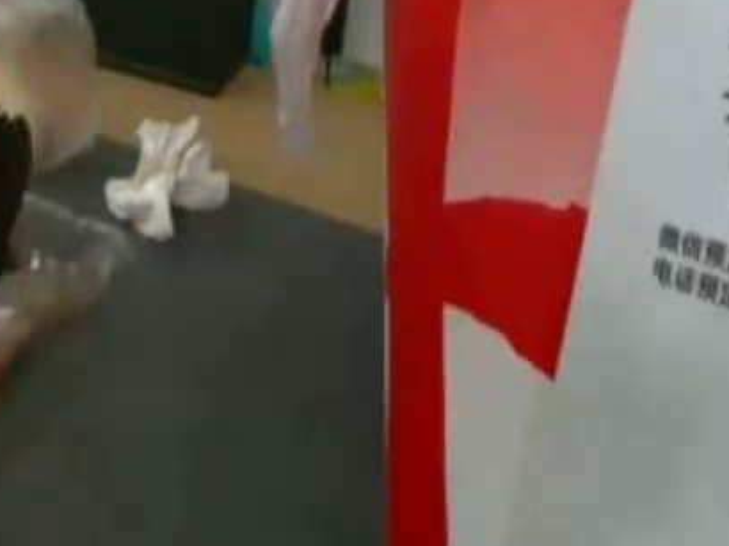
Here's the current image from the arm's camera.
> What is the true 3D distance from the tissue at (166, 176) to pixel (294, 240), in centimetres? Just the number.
9.0
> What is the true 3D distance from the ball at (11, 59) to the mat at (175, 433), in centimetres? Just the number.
23.5
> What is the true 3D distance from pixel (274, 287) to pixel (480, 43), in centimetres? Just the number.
31.5
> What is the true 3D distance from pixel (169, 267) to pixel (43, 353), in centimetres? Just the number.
10.1
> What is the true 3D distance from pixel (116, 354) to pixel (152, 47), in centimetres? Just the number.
36.2
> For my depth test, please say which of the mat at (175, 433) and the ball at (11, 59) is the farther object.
ball
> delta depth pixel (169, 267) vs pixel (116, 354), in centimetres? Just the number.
7.2
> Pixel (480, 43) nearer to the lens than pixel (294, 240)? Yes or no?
yes
